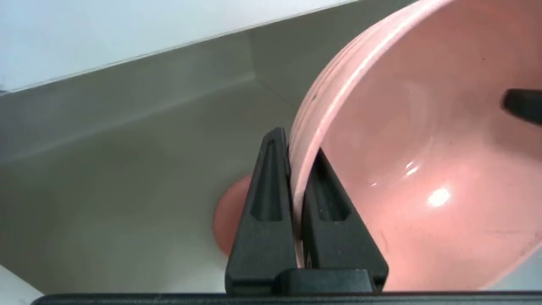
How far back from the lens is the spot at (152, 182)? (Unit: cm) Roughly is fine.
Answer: approx. 46 centimetres
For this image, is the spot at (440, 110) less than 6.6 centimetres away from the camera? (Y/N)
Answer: N
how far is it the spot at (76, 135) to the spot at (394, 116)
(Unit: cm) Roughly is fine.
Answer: approx. 61 centimetres
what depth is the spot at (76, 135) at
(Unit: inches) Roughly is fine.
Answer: approx. 22 inches
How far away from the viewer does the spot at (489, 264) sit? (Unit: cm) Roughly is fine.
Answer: approx. 15 centimetres
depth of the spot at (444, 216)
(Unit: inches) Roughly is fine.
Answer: approx. 6 inches
